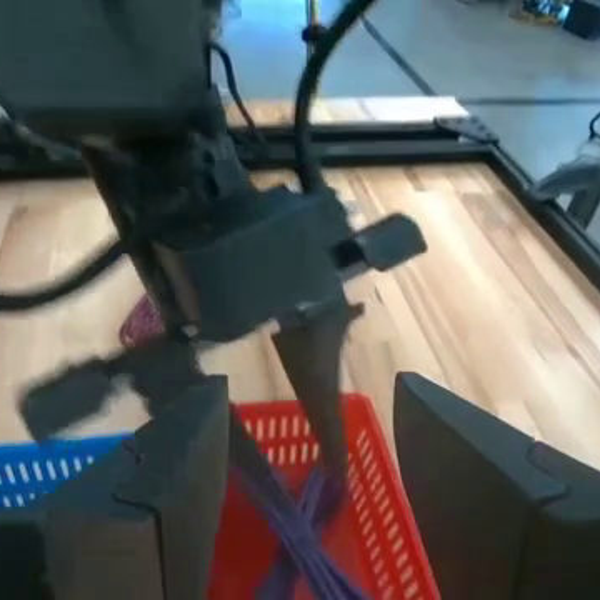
**Question:** how far forward must the claw go to be level with the red basket at (370, 539)
No need to be exact.
**Answer:** That'd be 5 inches.

**Question:** Tell me how to nudge the arm so it's aiming right at the red basket at (370, 539). No need to be exact.
**Answer:** It needs 2 inches right and 7 inches down.

